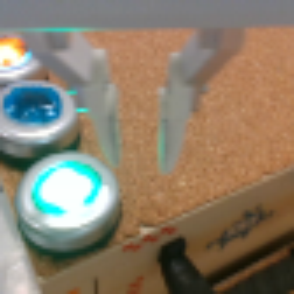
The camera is 24.9 centimeters above the tabletop.
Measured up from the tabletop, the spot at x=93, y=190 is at 3.8 centimeters.
